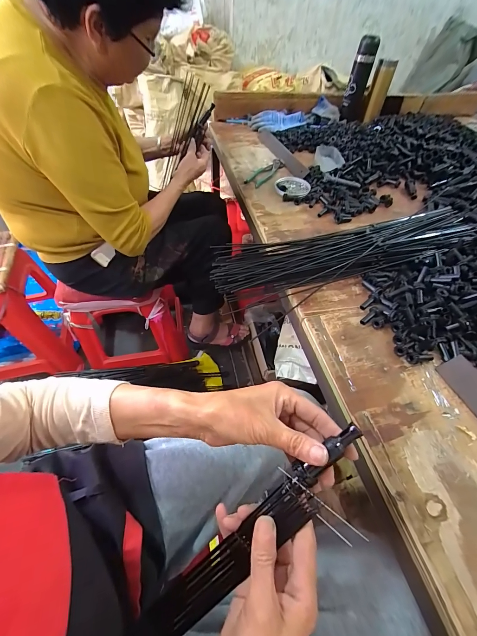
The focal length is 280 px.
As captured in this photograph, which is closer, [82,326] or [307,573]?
[307,573]

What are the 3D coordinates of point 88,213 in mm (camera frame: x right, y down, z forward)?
(-311, -218, 576)

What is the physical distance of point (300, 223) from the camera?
620 millimetres

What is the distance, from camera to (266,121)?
0.918 metres

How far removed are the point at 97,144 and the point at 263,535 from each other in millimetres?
648

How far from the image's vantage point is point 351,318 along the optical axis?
461mm

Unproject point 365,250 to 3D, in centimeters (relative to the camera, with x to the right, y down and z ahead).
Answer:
(23.5, -12.5, 51.3)

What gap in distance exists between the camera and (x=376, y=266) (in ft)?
1.694

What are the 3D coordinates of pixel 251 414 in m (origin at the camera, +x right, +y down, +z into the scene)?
(0.012, 0.089, 0.254)

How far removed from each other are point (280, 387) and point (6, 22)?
2.265ft

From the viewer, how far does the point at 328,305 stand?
47.7 centimetres

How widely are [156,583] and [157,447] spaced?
0.157 meters

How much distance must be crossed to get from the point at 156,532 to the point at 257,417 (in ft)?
0.795

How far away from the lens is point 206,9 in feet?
6.302

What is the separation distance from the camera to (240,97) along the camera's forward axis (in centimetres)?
93.4

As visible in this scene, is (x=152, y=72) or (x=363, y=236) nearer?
(x=363, y=236)

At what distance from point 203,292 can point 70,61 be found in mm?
587

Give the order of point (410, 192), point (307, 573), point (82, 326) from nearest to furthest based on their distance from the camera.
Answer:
point (307, 573) < point (410, 192) < point (82, 326)

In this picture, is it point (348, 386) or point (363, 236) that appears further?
point (363, 236)

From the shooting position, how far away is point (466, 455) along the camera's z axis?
0.335m

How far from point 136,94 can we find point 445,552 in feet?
7.623

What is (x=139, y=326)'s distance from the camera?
1.312m

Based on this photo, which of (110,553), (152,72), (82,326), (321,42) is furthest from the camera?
(321,42)
